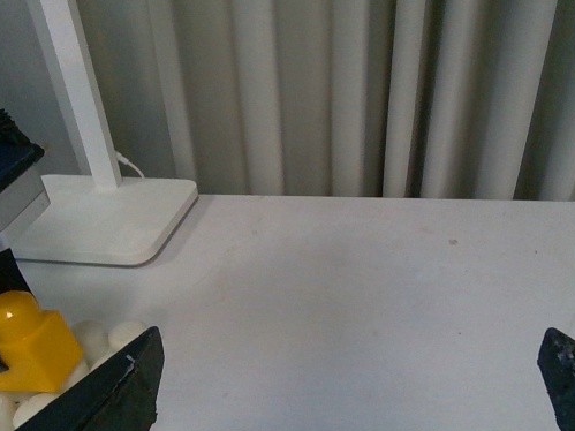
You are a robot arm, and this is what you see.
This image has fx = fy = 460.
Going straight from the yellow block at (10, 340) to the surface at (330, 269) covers 0.252 m.
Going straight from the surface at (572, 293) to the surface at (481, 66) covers 0.263 m.
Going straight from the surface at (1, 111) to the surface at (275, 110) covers 0.328 m.
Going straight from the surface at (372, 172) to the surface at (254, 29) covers 0.216 m.
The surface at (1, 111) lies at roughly 0.238 m from the camera.
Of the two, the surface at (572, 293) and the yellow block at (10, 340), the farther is the surface at (572, 293).
